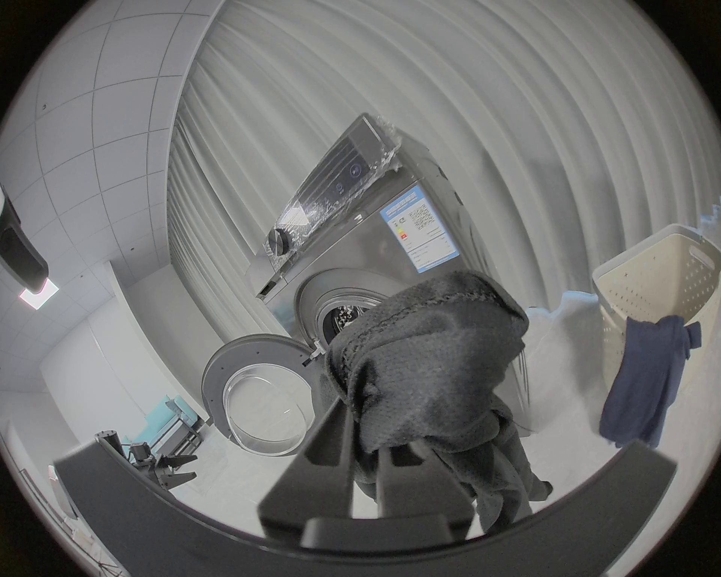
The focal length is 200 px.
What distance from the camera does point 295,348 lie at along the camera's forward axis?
54.4 centimetres

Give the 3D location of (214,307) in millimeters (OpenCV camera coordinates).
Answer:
(-2279, 294, 2599)

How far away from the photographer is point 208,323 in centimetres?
325.7

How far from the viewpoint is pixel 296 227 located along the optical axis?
0.355 metres

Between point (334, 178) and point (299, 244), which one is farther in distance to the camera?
point (299, 244)

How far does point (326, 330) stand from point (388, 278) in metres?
0.283

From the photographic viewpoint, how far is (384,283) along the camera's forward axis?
0.341 metres

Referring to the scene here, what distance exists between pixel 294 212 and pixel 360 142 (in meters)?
0.181

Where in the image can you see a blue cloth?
[645, 390]

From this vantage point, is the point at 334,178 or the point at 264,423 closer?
the point at 334,178

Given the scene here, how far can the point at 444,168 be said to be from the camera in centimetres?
62.5

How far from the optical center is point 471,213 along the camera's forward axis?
67.2 cm

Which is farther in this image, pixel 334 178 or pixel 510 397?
pixel 510 397

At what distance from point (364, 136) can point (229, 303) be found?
99.69 inches

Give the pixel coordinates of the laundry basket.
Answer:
[661, 270]

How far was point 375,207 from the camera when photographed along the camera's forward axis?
26.8 centimetres

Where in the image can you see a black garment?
(428,354)

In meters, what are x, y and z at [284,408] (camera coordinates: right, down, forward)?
(-0.227, 0.358, 0.500)

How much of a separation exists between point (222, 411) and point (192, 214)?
2.139m

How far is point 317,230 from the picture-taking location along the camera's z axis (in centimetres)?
32.8
